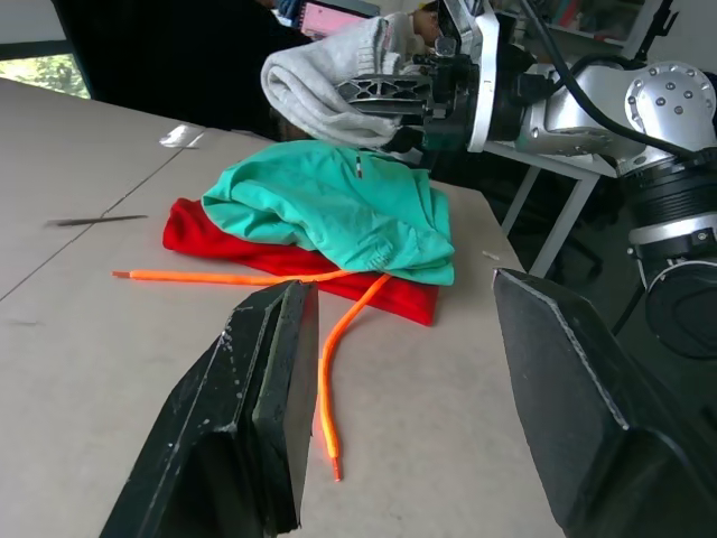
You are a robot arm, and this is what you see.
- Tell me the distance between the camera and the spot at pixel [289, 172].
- 15.3 inches
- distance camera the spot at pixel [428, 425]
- 10.0 inches
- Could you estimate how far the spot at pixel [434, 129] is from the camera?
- 12.0 inches
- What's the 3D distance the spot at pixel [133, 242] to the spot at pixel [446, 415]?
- 10.4 inches
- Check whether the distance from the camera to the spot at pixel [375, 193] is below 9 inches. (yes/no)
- No
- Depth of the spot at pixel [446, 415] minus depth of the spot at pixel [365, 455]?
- 1.4 inches
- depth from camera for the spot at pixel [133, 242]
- 13.5 inches
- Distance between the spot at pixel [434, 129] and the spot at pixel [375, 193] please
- 3.9 inches
